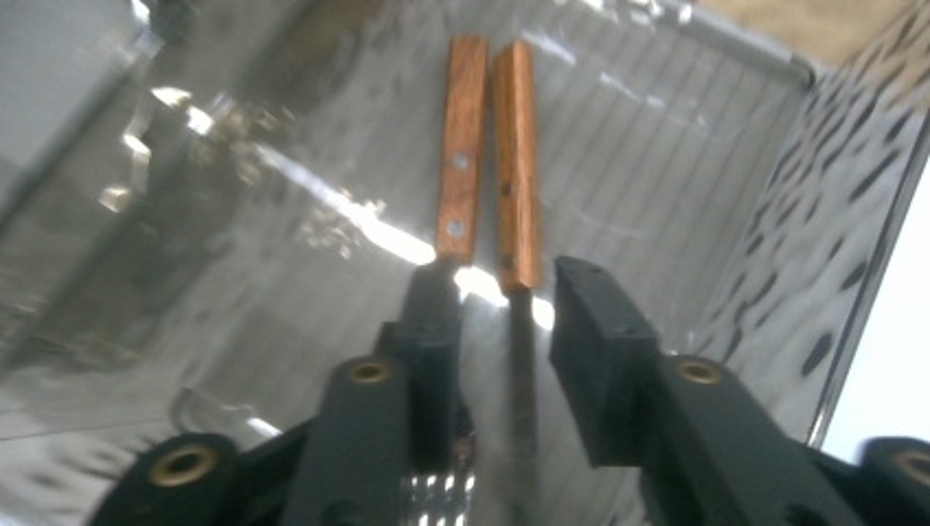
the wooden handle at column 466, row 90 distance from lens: 7 in
